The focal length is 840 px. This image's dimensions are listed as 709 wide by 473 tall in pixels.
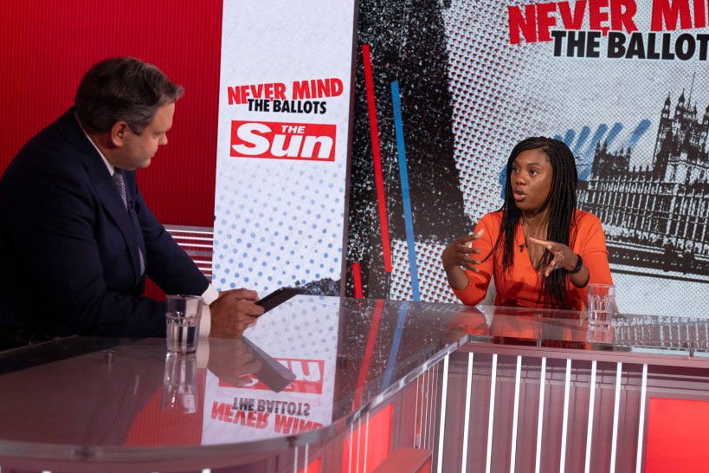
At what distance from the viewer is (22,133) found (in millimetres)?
5517

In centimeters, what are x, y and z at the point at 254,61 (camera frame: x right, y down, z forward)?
(-49, -86, 417)

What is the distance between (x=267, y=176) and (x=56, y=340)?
8.49 feet

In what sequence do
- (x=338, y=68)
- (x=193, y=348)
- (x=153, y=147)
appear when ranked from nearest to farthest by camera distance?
(x=193, y=348) → (x=153, y=147) → (x=338, y=68)

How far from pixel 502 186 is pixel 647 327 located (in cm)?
222

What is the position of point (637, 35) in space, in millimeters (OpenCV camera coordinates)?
(1448, -1029, 4310)

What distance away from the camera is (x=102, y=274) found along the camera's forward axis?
178 cm

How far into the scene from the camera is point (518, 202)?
3.03 metres

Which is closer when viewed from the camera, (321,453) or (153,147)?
(321,453)

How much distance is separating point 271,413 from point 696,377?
1.31 m

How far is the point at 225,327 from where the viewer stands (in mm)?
1758

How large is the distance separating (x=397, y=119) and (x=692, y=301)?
182 centimetres

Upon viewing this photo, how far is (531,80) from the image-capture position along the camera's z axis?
441cm

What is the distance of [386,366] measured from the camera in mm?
1518

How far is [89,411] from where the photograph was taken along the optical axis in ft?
3.70

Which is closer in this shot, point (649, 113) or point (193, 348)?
point (193, 348)

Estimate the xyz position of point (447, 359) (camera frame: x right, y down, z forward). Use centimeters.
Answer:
(23, 31, 209)

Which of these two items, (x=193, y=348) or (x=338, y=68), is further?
(x=338, y=68)

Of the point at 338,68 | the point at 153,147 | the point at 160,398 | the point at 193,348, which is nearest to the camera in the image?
the point at 160,398

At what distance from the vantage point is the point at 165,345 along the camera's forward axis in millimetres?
1667

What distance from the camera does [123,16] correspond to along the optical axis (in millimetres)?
5360

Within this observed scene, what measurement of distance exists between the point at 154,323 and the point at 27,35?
435 cm

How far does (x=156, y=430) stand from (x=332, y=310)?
1.30 metres
